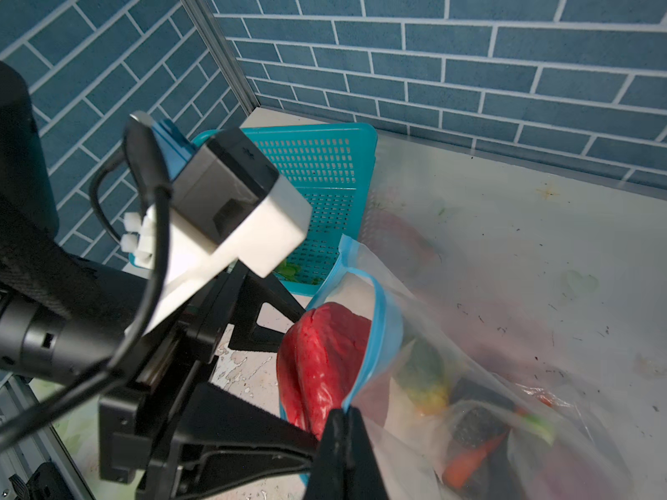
What distance separates pixel (571, 265) from the camera? Use m. Answer in a sentence. Answer: The camera is separated from pixel (571, 265) by 0.362 metres.
What distance separates pixel (649, 398) from the camera? Use m. Answer in a sentence. Answer: The camera is separated from pixel (649, 398) by 0.281 metres.
What distance separates pixel (651, 317) from the camera? Use m. Answer in a sentence. Answer: The camera is separated from pixel (651, 317) by 0.313 metres.
What distance separates pixel (273, 473) from the camera? Use m. Answer in a sentence. Answer: The camera is separated from pixel (273, 473) by 0.137 metres.
What distance separates pixel (447, 171) from the camera? Use m. Answer in a sentence. Answer: The camera is separated from pixel (447, 171) by 0.483 metres.
What distance separates pixel (447, 156) from the camera? Use m. Answer in a sentence. Answer: The camera is separated from pixel (447, 156) by 0.497 metres.
How far from the camera would you say pixel (215, 72) is? Use m. Answer in a sentence. Answer: The distance from the camera to pixel (215, 72) is 0.674 metres.
